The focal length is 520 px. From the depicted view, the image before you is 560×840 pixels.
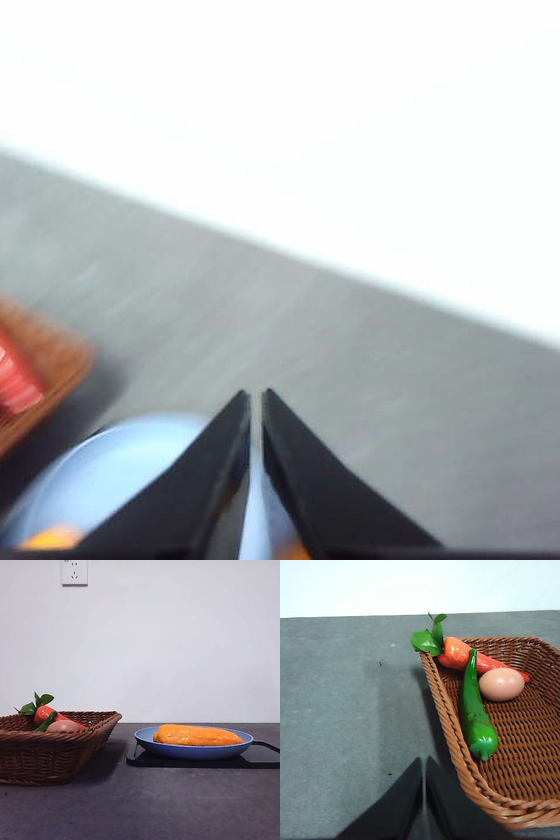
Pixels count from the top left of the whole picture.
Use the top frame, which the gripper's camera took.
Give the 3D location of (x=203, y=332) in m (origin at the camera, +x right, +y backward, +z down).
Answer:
(-0.091, -0.624, 0.064)

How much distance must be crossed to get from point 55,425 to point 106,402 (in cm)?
5.3

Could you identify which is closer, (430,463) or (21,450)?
(21,450)

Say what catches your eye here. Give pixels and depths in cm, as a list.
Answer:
- plate (104, 473): 46.4 cm

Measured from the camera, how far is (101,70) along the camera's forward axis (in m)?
0.73

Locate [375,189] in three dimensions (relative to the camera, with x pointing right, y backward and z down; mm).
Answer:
(115, -646, -110)

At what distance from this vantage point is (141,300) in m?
0.66

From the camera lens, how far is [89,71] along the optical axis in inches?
29.06

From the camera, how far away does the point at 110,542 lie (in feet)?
0.22

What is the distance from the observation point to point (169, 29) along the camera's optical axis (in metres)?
0.65

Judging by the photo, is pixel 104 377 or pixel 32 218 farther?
pixel 32 218

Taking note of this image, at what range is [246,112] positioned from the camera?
2.181 feet

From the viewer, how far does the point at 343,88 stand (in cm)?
59.3

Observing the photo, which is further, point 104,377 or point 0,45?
point 0,45

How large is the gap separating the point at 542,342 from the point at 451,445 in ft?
0.72

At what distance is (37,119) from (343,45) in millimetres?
534

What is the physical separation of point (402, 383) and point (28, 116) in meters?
0.71

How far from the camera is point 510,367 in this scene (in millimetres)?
630
